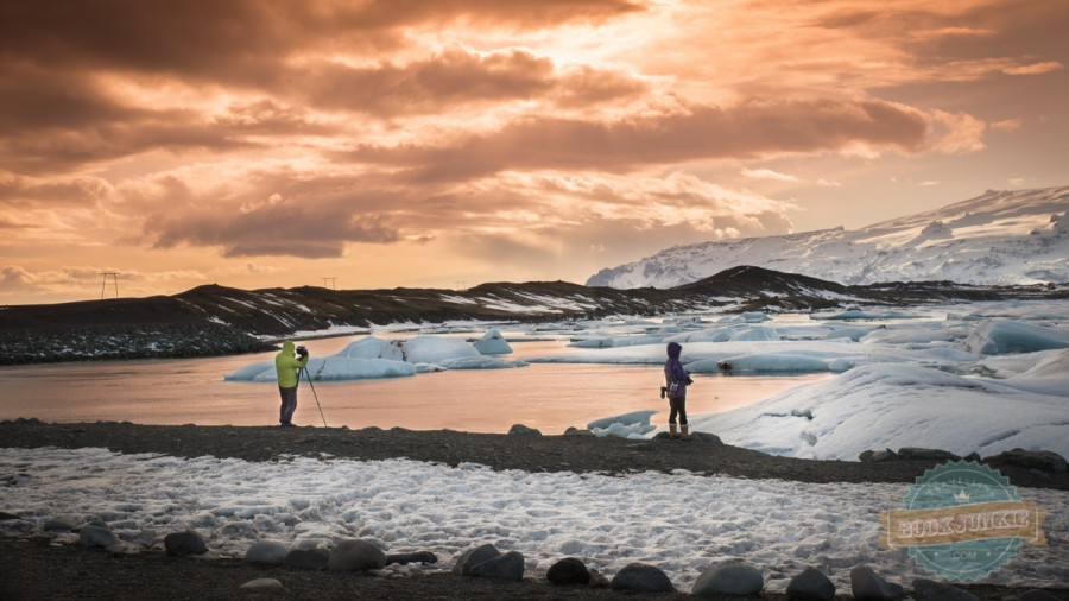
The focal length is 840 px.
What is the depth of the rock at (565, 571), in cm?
721.5
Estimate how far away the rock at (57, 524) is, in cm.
893.8
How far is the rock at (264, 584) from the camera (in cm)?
687.9
